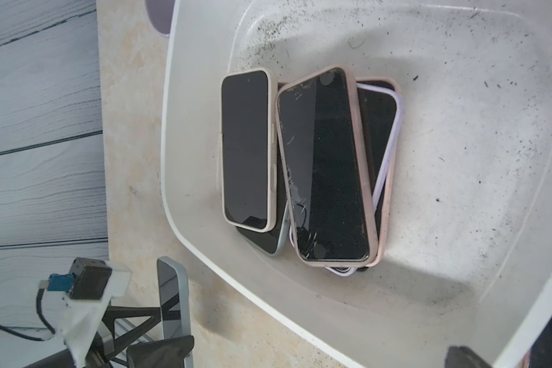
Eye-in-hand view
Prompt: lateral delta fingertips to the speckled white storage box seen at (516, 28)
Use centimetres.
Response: Probably 13.8 cm right.

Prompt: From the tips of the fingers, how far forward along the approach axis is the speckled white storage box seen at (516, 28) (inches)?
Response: 6.2 in along the approach axis.

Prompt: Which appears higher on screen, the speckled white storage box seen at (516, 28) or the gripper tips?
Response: In the image, the speckled white storage box seen at (516, 28) appears higher than the gripper tips.

